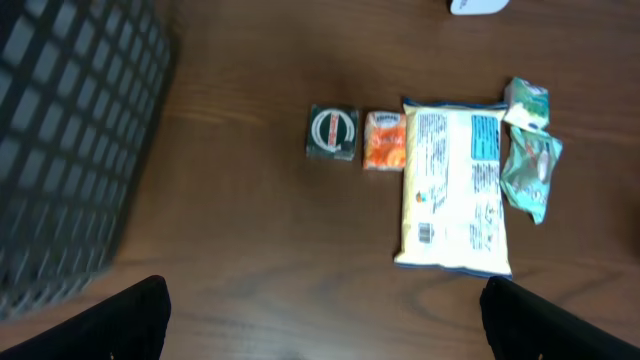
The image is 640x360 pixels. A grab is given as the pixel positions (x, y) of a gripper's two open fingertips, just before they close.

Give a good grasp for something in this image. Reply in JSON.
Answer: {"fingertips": [[302, 140], [358, 149]]}

